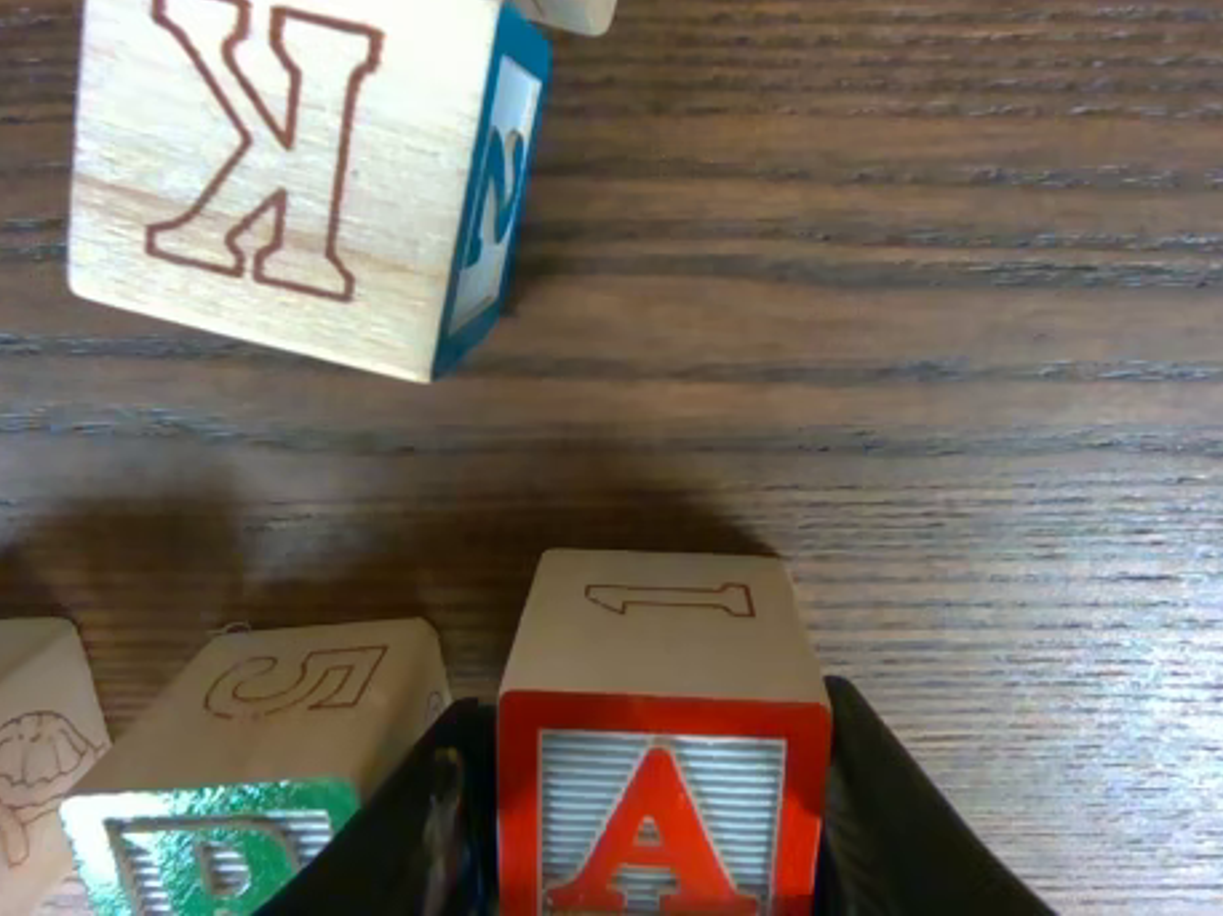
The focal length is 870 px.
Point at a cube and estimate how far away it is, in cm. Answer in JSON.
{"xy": [666, 701], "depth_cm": 7.3}
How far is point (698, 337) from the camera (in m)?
0.098
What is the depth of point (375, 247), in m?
0.067
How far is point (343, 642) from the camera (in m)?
0.107
